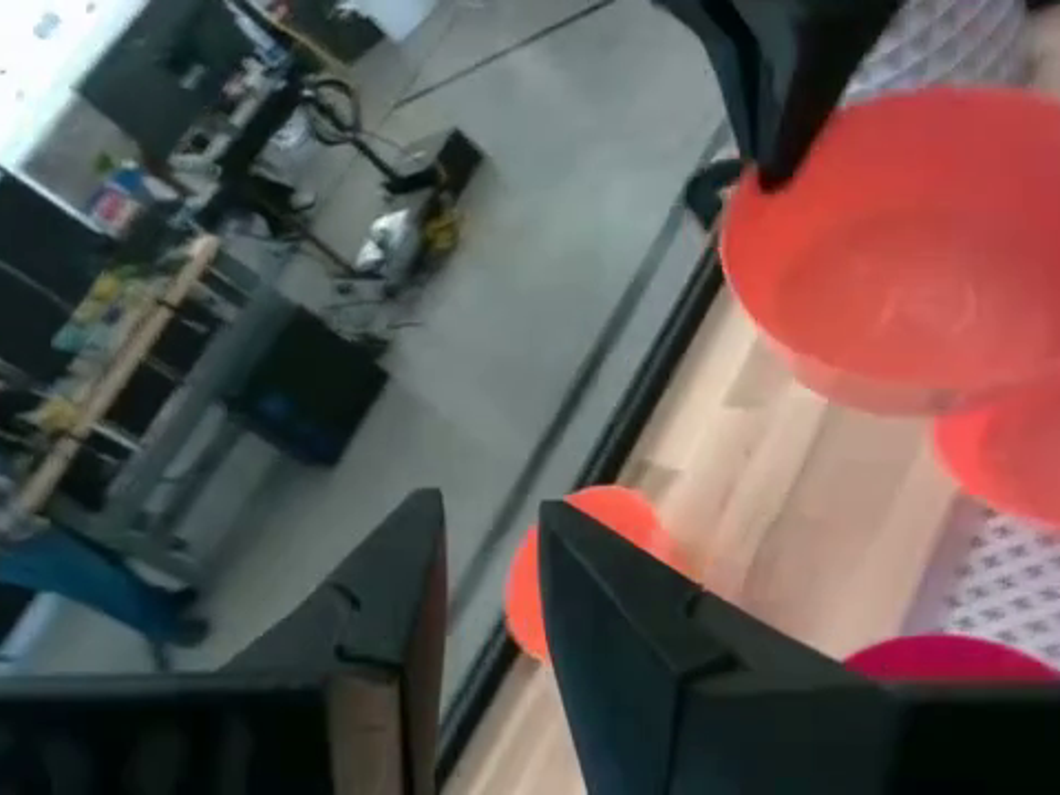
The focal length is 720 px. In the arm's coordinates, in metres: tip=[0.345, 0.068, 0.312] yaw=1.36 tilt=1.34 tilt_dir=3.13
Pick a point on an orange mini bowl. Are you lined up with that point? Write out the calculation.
Orange mini bowl: pixel (924, 263)
Going straight down, the gripper lands: below the picture
Error right in the picture ≈ 0.108 m
Error up in the picture ≈ 0.158 m
Picture right, in the arm's axes = (cos(yaw), sin(yaw)) = (cos(1.36), sin(1.36)) = (0.209, 0.978)
Picture up, in the arm's axes = (-sin(yaw), cos(yaw)) = (-0.978, 0.209)
Move = error right × picture right + error up × picture up = 0.108 × (0.209, 0.978) + 0.158 × (-0.978, 0.209) = (-0.132, 0.139) m
Goal = tip + move = (0.345, 0.068) + (-0.132, 0.139) = (0.213, 0.207) m
Distance to move = √((-0.132)² + 0.139²) = 0.192 m
Lined up (within 0.02 m)? 0.192 ≥ 0.02, so no
